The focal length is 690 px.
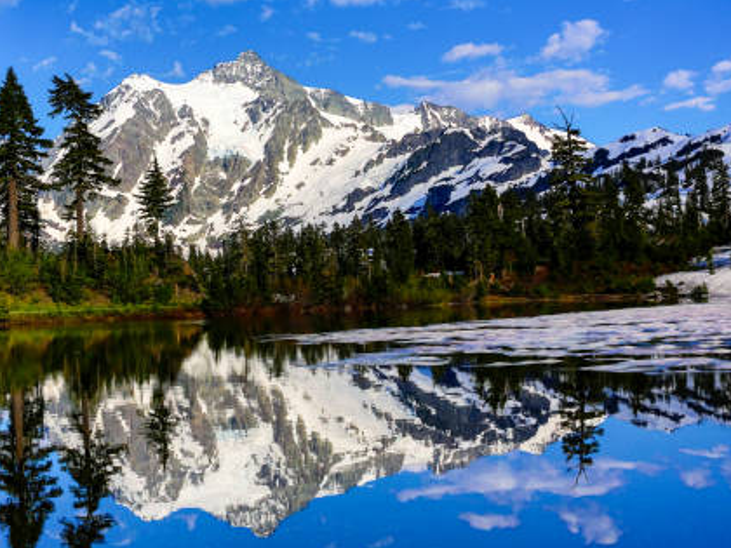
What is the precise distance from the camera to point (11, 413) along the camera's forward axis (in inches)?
645

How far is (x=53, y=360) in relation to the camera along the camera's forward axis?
27.6 m

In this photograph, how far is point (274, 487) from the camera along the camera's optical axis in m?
10.0

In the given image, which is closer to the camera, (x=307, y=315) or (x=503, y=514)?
(x=503, y=514)

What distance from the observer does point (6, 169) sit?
6376 cm

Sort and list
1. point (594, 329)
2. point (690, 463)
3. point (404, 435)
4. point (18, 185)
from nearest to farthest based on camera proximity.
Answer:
point (690, 463) < point (404, 435) < point (594, 329) < point (18, 185)

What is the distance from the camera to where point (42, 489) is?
10.3 metres

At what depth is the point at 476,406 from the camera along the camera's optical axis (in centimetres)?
1525

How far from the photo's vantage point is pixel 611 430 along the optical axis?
41.4 feet

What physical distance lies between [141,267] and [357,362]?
2021 inches

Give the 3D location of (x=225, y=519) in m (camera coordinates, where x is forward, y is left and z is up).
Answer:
(9.03, 1.86, -3.25)

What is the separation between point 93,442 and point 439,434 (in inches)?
265

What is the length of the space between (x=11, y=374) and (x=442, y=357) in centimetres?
1524

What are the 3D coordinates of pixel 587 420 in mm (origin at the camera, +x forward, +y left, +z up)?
(13460, -4217, -2792)

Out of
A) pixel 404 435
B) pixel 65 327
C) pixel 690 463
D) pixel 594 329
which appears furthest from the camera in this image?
pixel 65 327

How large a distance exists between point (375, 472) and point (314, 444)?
81.5 inches

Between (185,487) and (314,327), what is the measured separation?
133 feet

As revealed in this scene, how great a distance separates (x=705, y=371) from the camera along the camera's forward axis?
1859 centimetres

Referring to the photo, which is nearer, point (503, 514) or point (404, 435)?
point (503, 514)

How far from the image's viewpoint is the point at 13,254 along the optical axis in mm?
61125

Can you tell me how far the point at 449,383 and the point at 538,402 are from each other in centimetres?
380

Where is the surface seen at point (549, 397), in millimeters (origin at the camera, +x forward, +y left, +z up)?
(15778, -4104, -2777)

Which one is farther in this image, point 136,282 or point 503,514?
point 136,282
